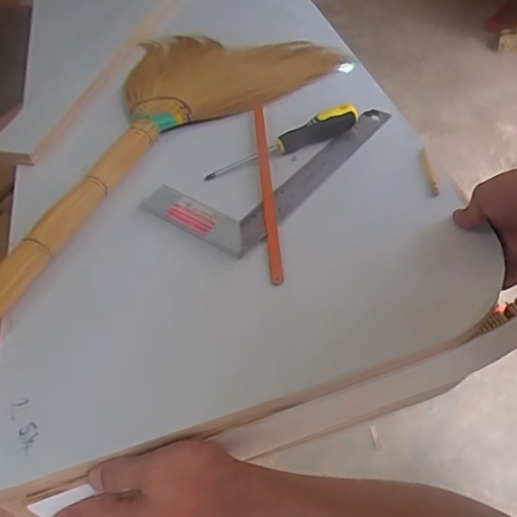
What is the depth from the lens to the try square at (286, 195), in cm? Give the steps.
Edge pixels: (141, 206), (390, 115)
Real size across the view ≈ 32.6 cm
Size in the image = sqrt((390 - 141)^2 + (206 - 115)^2) = 265 px
Focal length ≈ 530 px
Depth = focal length * real size / size in the image = 530 * 32.6 / 265 = 65.2 cm
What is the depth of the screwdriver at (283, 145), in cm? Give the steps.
Edge pixels: (204, 177), (358, 114)
Real size across the view ≈ 20.4 cm
Size in the image = sqrt((358 - 204)^2 + (177 - 114)^2) = 166 px
Depth = focal length * real size / size in the image = 530 * 20.4 / 166 = 65.1 cm
